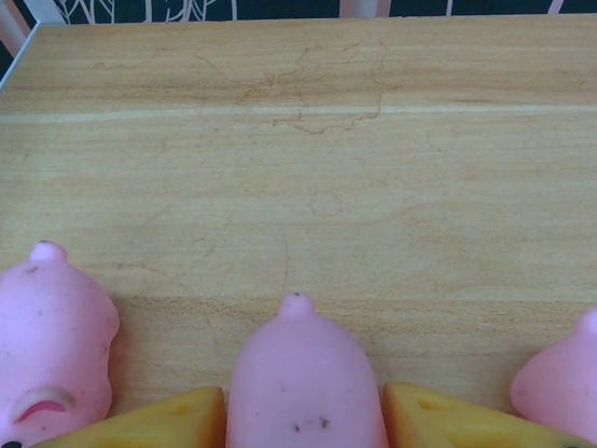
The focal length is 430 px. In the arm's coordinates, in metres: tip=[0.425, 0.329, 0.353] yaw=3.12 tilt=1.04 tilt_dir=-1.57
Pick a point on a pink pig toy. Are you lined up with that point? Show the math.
Pink pig toy: pixel (306, 434)
Spot straight below the gripper: (302, 406)
Offset right in the picture: about 0.001 m
Offset up in the picture: about -0.008 m
Picture right, in the arm's axes = (cos(yaw), sin(yaw)) = (cos(3.12), sin(3.12)) = (-1.000, 0.022)
Picture up, in the arm's axes = (-sin(yaw), cos(yaw)) = (-0.022, -1.000)
Move = offset right * picture right + offset up * picture up = 0.001 * (-1.000, 0.022) + (-0.008) * (-0.022, -1.000) = (-0.001, 0.008) m
Target = tip + move = (0.425, 0.329) + (-0.001, 0.008) = (0.424, 0.337) m
Distance to move = sqrt((-0.001)^2 + 0.008^2) = 0.008 m
Lined up (within 0.02 m)? 0.008 < 0.02, so yes
